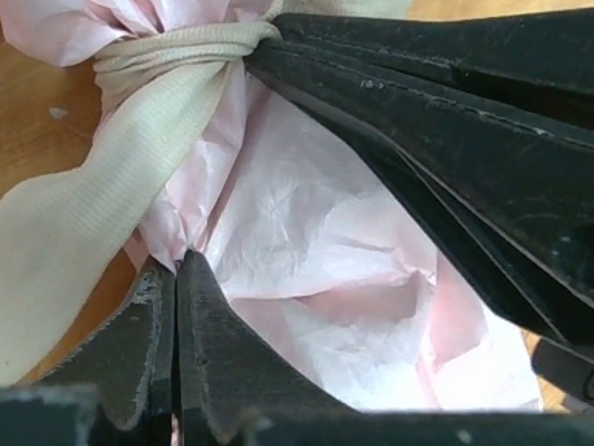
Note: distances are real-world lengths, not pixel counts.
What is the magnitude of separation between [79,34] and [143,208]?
0.032 meters

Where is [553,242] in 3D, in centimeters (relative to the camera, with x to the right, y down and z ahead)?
(3.1, 0.2, 8.9)

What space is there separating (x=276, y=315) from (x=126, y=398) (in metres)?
0.081

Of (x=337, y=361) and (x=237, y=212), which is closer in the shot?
(x=237, y=212)

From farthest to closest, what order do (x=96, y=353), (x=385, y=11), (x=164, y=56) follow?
(x=385, y=11)
(x=164, y=56)
(x=96, y=353)

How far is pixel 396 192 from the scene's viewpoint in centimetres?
13.7

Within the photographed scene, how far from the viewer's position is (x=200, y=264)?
5.18 inches

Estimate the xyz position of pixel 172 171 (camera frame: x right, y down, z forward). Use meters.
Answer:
(-0.022, -0.009, 0.116)

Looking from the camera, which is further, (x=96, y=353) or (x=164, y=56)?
(x=164, y=56)

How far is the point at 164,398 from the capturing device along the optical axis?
0.076m

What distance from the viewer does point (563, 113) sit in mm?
98

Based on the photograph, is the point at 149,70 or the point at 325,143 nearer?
the point at 149,70

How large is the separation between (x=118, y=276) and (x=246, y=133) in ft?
0.177

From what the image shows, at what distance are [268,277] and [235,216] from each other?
1.6cm

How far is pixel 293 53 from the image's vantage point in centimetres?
12.3

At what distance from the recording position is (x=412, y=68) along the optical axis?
0.111 m

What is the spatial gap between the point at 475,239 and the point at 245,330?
0.146 feet

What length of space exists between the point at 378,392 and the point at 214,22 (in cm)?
9.6

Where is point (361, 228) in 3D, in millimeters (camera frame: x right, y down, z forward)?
(13, 1, 153)

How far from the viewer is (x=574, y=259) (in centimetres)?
8.8

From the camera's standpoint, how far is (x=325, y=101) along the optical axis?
11.7 centimetres

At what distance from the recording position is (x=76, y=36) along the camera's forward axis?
0.109m

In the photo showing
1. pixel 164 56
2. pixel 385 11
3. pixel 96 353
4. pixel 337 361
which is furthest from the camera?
pixel 337 361
